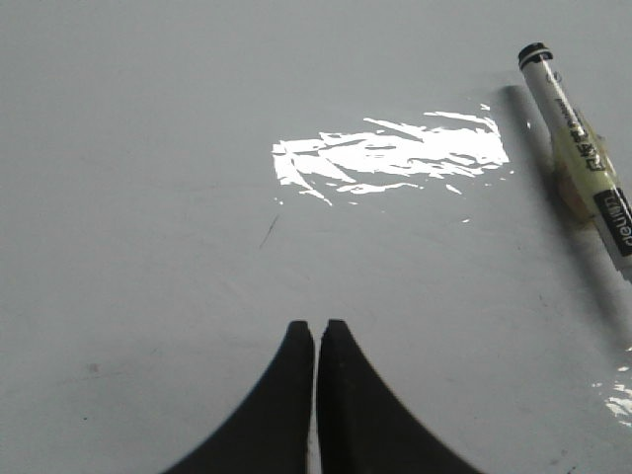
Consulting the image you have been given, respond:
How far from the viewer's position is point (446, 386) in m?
0.187

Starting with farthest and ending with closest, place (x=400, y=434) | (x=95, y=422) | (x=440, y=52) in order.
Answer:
(x=440, y=52), (x=95, y=422), (x=400, y=434)

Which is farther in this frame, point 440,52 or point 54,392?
point 440,52

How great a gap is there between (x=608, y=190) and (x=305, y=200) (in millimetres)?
128

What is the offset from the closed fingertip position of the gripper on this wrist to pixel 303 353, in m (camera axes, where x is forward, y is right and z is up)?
(-0.022, -0.002, 0.007)

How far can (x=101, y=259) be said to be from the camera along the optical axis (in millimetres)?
198

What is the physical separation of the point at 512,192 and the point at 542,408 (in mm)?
95

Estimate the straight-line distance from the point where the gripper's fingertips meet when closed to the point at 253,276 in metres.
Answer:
0.089

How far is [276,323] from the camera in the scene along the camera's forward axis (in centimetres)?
19.4

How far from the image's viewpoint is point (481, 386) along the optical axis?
0.613 ft

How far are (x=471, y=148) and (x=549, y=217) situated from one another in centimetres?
4.8

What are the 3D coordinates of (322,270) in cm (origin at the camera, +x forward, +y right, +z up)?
(20.6, 0.2, -2.2)

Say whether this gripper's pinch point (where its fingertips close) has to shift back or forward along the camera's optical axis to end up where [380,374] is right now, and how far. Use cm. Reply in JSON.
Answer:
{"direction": "forward", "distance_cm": 7.3}

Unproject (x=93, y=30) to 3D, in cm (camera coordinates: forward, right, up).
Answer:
(24.3, -11.1, 9.3)

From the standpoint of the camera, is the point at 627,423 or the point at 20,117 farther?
the point at 20,117

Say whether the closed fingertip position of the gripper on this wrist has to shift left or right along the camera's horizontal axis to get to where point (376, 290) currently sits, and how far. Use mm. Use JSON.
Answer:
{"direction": "right", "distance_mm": 26}

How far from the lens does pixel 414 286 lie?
207mm

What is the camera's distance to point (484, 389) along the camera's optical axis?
0.186 m

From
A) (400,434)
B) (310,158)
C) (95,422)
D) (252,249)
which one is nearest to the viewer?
(400,434)

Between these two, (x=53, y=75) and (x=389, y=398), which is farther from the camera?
(x=53, y=75)

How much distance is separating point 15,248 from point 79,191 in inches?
1.30

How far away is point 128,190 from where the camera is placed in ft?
0.693

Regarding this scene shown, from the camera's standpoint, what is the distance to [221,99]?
23.5cm

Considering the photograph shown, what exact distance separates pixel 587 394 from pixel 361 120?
0.491 ft

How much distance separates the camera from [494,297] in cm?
20.7

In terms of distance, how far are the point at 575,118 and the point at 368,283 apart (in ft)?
0.387

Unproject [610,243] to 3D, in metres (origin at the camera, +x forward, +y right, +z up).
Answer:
(0.203, 0.121, -0.011)
